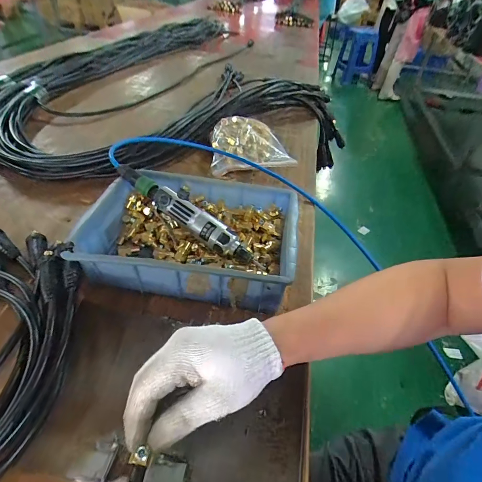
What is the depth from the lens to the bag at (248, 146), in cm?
74.8
